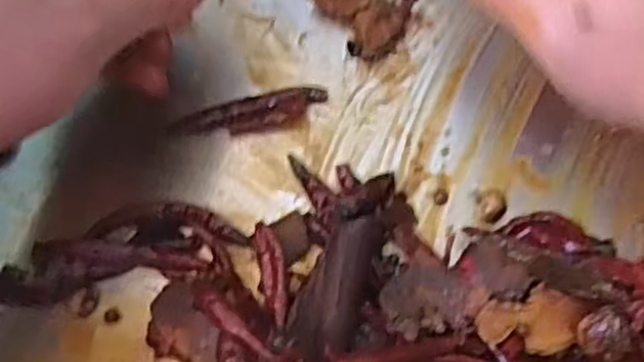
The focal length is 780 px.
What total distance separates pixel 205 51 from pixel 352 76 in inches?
2.37

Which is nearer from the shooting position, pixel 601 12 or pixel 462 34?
pixel 601 12

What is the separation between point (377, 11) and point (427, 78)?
34mm

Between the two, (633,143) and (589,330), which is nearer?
(589,330)

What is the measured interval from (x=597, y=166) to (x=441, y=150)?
0.202ft

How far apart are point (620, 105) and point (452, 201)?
81 millimetres

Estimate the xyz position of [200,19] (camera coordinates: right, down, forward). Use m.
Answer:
(-0.049, -0.065, 0.322)

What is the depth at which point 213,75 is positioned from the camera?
0.32 meters

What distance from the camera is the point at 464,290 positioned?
0.902 ft

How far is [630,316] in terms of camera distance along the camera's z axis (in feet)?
0.87

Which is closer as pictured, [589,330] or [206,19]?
[589,330]

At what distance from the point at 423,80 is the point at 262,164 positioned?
73 millimetres

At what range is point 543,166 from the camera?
304mm

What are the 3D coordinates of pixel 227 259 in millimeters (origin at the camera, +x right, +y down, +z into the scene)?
(-35, 30, 299)

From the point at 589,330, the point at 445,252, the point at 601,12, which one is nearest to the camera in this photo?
the point at 601,12

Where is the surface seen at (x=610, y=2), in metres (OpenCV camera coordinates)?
(0.086, -0.053, 0.226)

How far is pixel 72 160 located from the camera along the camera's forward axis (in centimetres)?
35.1

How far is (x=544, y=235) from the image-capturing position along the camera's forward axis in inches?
11.20

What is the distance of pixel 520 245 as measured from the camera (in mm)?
284

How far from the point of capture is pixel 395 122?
0.31 m

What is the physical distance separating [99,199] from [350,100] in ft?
0.42

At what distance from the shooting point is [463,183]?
30.2 centimetres

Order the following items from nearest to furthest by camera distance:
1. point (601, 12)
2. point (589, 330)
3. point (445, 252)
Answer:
point (601, 12)
point (589, 330)
point (445, 252)
